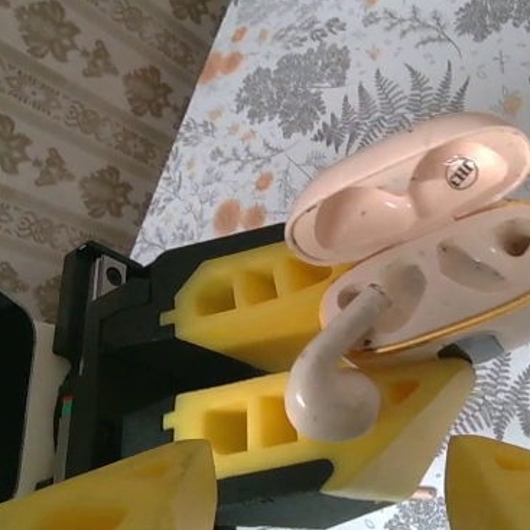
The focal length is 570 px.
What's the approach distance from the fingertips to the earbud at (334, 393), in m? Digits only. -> 0.015
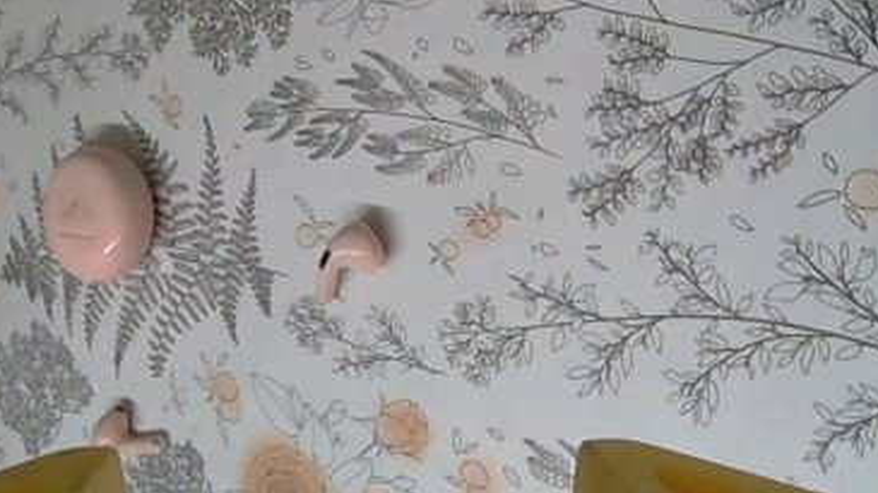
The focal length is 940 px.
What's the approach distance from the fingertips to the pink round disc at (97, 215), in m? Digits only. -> 0.221
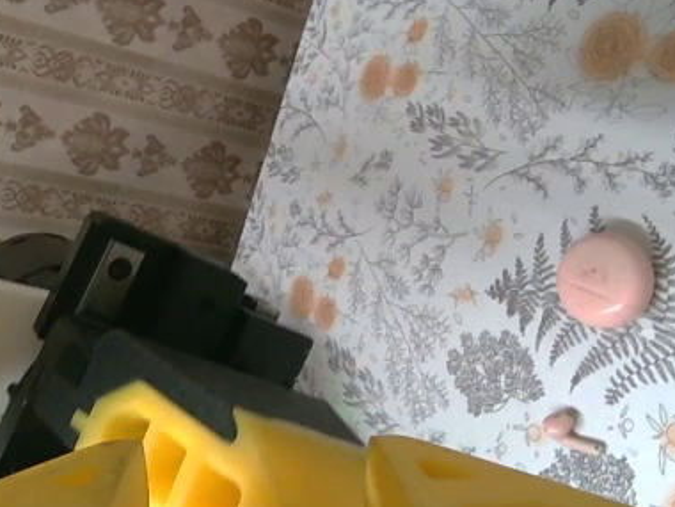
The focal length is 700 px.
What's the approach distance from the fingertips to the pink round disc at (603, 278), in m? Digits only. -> 0.230
